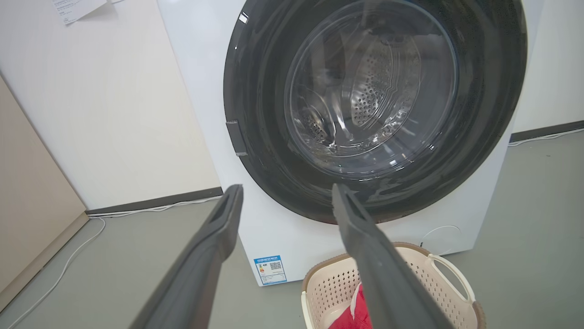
the spot at pixel (485, 22) depth (from camera) (cm)	33.1
nearer to lens (the spot at pixel (430, 38) / the spot at pixel (71, 237))	spot at pixel (430, 38)
the spot at pixel (118, 156)/the spot at pixel (519, 71) closer to camera	spot at pixel (519, 71)
Euclidean distance the spot at pixel (71, 237) to the spot at pixel (430, 38) (cm)	153.1
the spot at pixel (527, 24) depth from viewpoint (cm)	33.7
the spot at pixel (300, 23) depth value (cm)	33.9
